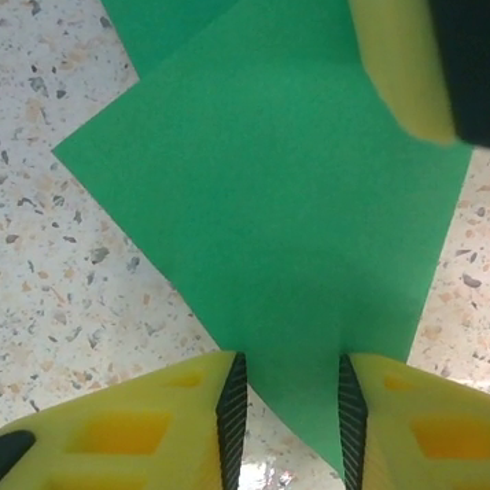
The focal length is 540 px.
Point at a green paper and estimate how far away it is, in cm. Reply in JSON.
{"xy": [253, 165], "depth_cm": 10.4}
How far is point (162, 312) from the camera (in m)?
0.118
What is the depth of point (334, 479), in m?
0.115
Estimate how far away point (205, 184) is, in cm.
10.6
